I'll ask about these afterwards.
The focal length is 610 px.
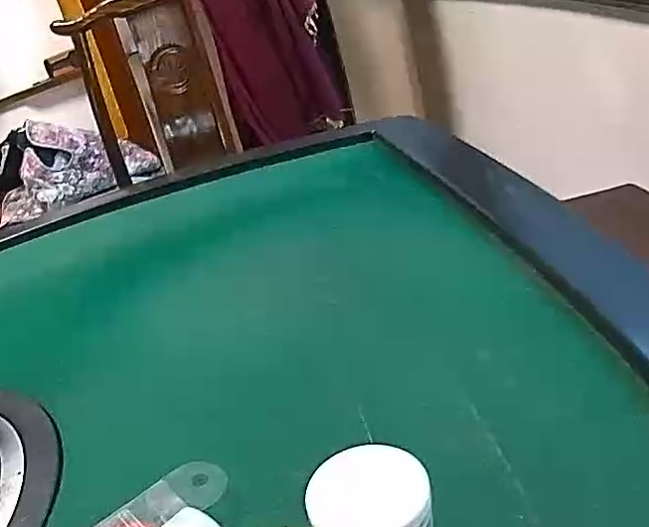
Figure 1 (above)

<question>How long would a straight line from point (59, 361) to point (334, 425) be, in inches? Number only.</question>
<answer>7.6</answer>
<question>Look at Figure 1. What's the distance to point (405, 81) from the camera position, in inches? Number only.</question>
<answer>76.5</answer>
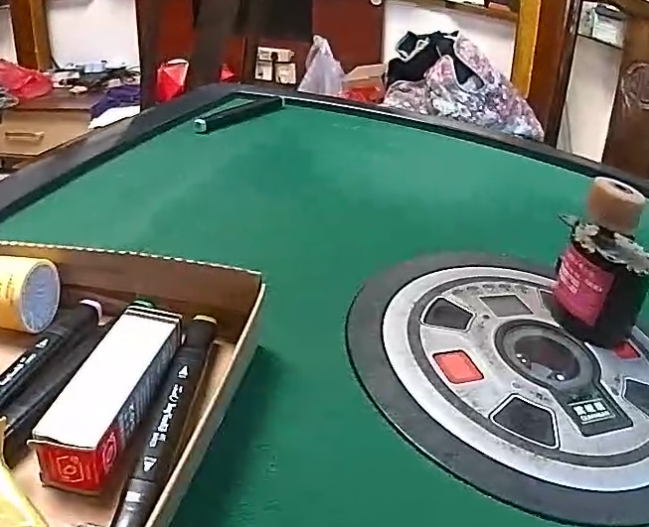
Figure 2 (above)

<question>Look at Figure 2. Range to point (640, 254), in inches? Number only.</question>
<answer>12.5</answer>
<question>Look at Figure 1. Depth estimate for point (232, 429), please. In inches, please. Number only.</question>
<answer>10.5</answer>
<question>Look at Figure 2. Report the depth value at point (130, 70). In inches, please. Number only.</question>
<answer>101.1</answer>
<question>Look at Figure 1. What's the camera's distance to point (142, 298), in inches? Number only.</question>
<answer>16.0</answer>
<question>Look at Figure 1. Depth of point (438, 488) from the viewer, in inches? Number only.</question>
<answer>8.6</answer>
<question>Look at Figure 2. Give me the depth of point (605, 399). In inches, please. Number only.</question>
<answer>11.2</answer>
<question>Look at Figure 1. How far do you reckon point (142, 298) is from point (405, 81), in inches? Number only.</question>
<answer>67.2</answer>
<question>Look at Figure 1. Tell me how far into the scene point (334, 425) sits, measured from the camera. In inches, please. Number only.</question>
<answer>10.2</answer>
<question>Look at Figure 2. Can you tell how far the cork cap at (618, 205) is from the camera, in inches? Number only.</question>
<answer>12.5</answer>
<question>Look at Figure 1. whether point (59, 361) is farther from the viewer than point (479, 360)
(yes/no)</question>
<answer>Yes</answer>
